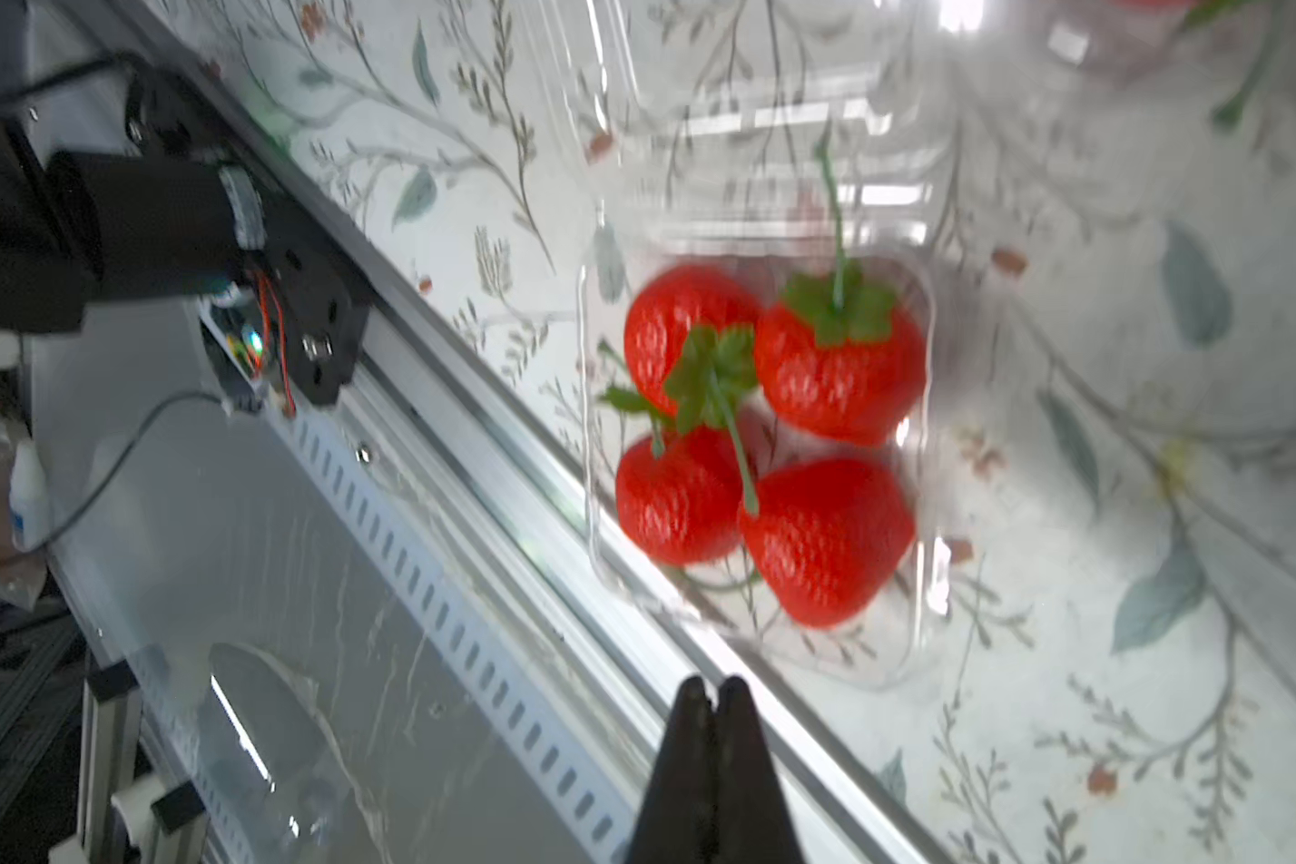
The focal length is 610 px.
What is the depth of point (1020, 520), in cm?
15.2
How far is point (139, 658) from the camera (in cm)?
50.9
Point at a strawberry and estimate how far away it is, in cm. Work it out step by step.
Location: (830, 535)
Endpoints: (759, 571), (905, 498)
Apparent span = √((905 − 759)² + (571 − 498)²) = 163 px
Actual span ≈ 4.0 cm
Depth = focal length × actual span / apparent span = 610 × 4.0 / 163 = 15.0 cm
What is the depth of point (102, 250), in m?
0.246
